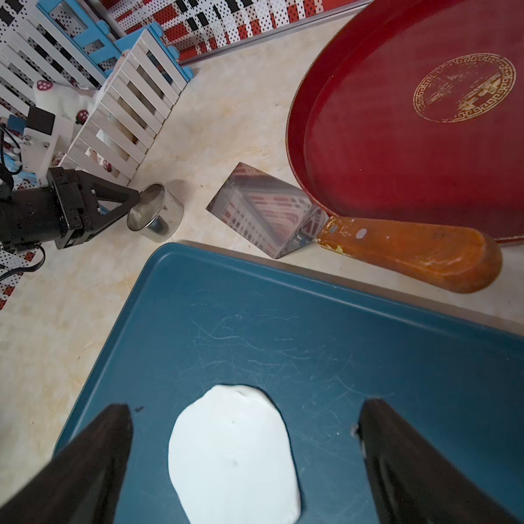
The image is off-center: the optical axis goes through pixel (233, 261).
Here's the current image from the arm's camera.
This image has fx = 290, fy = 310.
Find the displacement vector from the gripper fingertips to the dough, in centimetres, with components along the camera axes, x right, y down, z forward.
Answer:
[-0.6, 8.7, 12.5]
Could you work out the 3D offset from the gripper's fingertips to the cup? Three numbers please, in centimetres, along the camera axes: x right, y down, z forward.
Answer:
[-10.5, -10.2, 27.6]
